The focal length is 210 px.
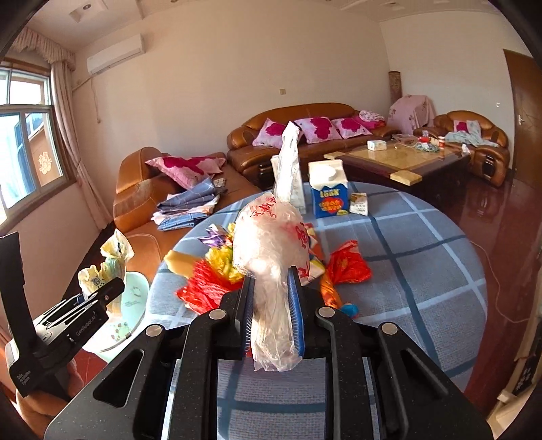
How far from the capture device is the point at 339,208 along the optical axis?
40.8 cm

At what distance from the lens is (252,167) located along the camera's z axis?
1.88m

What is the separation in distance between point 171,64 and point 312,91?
203.3 cm

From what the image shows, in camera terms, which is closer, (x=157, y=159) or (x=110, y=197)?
(x=157, y=159)

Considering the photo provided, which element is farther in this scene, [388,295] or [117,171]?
[117,171]

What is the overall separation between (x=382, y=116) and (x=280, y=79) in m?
1.54

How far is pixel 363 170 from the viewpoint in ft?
3.90

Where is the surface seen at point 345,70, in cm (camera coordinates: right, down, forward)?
(128.7, -251.8, 263.5)

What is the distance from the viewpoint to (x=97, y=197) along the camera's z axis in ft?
6.45

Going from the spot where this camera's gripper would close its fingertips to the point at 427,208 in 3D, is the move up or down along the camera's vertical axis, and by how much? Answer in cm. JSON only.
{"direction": "up", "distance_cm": 6.5}

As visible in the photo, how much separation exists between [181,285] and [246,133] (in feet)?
7.63

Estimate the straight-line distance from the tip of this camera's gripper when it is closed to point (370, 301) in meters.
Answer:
0.17

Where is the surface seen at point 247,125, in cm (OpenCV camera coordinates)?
(-25.8, -120.1, 238.6)

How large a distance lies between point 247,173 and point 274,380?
6.034 feet

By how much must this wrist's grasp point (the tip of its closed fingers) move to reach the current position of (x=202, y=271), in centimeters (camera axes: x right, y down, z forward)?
(-8.1, 2.4, 11.2)

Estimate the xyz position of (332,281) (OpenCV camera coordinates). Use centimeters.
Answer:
(8.3, 7.7, 25.5)

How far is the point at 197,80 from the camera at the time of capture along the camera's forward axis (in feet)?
6.88

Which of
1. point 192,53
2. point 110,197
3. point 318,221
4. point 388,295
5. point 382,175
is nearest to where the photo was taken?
point 388,295

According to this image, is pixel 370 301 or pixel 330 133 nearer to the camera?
pixel 370 301

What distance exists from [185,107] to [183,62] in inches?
25.56

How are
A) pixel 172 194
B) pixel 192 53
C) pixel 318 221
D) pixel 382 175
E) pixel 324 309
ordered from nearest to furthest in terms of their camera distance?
pixel 324 309
pixel 318 221
pixel 382 175
pixel 172 194
pixel 192 53

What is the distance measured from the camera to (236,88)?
2320mm

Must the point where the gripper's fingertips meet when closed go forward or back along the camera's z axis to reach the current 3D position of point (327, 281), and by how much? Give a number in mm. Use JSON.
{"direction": "forward", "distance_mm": 120}

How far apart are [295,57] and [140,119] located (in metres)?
2.31

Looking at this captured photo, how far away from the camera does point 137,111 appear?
1974 mm

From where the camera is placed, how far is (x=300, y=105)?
2.50 meters

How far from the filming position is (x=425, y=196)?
0.97 metres
